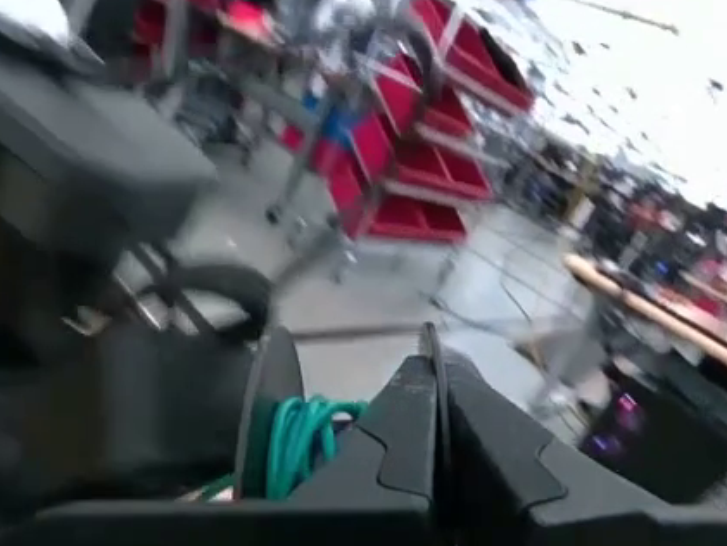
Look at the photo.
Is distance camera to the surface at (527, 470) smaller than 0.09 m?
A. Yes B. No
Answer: A. Yes
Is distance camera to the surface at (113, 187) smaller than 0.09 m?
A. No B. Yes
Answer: A. No
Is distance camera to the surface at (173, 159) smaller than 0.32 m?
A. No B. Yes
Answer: B. Yes
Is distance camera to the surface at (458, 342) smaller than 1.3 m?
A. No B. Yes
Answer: A. No
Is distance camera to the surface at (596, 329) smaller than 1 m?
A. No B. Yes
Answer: A. No
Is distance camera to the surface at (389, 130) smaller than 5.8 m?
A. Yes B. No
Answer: A. Yes
